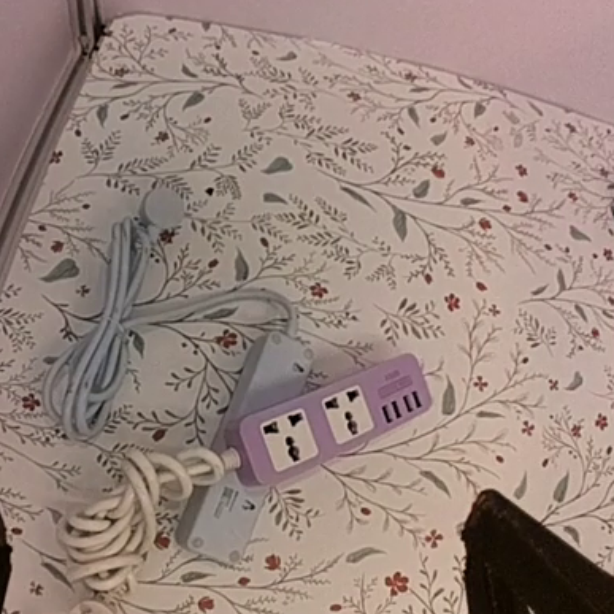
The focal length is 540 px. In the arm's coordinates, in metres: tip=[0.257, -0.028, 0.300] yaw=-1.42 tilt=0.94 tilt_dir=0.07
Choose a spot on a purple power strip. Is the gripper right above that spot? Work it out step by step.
Purple power strip: pixel (281, 441)
Spot straight below the gripper: (191, 527)
Offset right in the picture ≈ 0.056 m
Offset up in the picture ≈ 0.056 m
Picture right, in the arm's axes = (cos(yaw), sin(yaw)) = (cos(-1.42), sin(-1.42)) = (0.150, -0.989)
Picture up, in the arm's axes = (-sin(yaw), cos(yaw)) = (0.989, 0.150)
Move = offset right × picture right + offset up × picture up = 0.056 × (0.150, -0.989) + 0.056 × (0.989, 0.150) = (0.064, -0.047) m
New position = tip + move = (0.257, -0.028) + (0.064, -0.047) = (0.321, -0.075) m
Distance to move = √(0.064² + (-0.047)²) = 0.079 m
Lined up (within 0.02 m)? 0.079 ≥ 0.02, so no
